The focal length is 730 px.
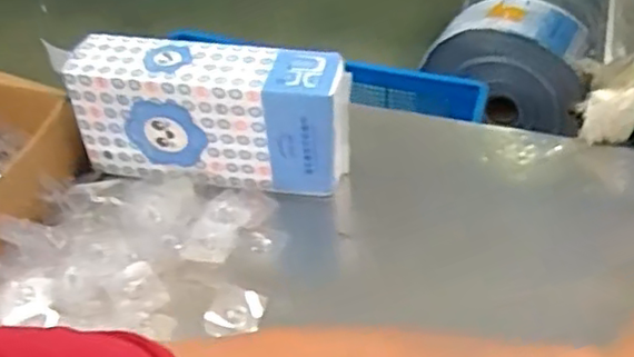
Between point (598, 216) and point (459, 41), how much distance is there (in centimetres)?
98.9

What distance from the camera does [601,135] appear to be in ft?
3.136

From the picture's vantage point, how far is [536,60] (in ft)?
5.981

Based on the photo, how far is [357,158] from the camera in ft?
3.435

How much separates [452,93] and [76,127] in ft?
3.098

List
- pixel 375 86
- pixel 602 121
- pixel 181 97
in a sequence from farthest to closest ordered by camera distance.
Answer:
pixel 375 86
pixel 602 121
pixel 181 97

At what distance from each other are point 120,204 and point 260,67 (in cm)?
23.8

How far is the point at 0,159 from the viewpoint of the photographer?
1040 mm

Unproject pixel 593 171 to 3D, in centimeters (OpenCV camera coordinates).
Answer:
(37.5, -0.9, 98.7)

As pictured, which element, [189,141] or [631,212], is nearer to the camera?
[189,141]

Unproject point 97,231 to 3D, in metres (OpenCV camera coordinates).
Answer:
(-0.256, 0.062, 0.864)

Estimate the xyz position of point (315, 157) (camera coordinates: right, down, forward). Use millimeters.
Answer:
(-2, -25, 875)

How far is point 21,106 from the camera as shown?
1.016 meters

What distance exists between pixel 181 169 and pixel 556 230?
1.751ft

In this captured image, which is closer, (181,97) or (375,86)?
(181,97)

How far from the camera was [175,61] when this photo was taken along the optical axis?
86.6 centimetres

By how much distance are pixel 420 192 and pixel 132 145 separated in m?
0.411

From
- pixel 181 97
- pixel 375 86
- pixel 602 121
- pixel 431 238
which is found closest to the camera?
pixel 181 97

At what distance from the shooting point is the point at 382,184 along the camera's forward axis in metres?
1.063

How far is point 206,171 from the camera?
925 millimetres

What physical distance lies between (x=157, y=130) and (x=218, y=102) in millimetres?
98

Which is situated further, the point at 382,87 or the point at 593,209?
the point at 382,87

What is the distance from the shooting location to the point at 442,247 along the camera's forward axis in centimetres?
109.3
